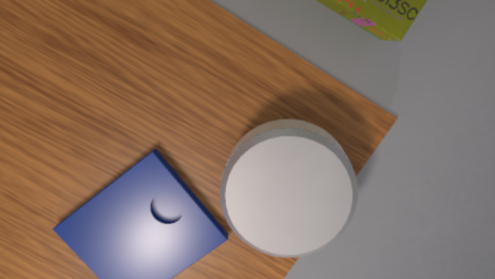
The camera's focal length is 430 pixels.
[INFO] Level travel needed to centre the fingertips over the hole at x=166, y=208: 7.9 centimetres
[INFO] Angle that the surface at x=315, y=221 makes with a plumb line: 90 degrees
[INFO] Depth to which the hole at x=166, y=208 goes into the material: 0.4 centimetres
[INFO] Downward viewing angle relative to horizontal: 76 degrees
